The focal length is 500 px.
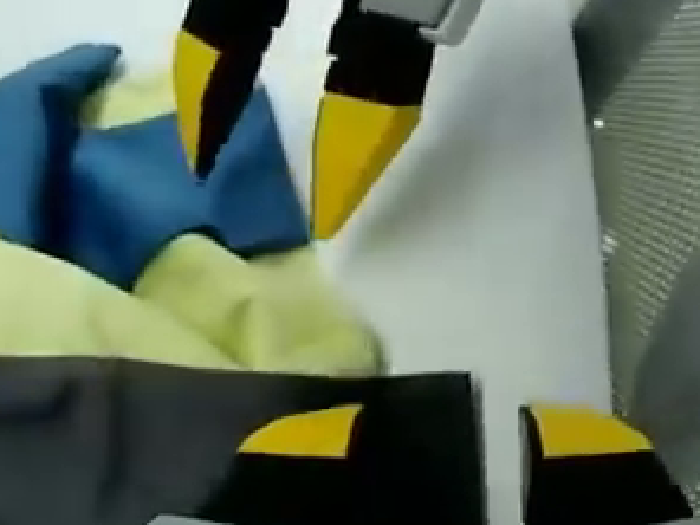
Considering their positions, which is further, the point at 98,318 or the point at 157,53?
the point at 157,53

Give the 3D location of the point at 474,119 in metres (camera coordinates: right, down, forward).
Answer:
(0.047, -0.054, 0.182)

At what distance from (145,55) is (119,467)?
0.218 m

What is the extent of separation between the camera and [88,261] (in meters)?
0.169

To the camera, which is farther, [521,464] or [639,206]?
[639,206]

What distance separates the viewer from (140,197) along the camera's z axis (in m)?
0.172

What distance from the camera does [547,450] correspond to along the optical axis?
89 millimetres

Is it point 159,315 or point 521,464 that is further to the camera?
point 159,315

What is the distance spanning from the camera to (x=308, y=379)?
0.126m

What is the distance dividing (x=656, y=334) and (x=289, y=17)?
8.93 inches

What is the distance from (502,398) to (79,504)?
12.4cm

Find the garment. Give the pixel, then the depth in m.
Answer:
(41,301), 0.143 m

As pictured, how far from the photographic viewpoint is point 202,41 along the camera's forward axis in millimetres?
146

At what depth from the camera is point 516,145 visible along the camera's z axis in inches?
6.77

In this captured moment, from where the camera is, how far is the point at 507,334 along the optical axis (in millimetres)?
137

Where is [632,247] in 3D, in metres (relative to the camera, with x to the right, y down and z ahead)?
(0.099, -0.003, 0.157)

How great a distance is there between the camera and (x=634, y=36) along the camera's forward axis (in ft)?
0.611

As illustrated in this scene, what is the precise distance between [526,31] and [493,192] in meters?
0.100
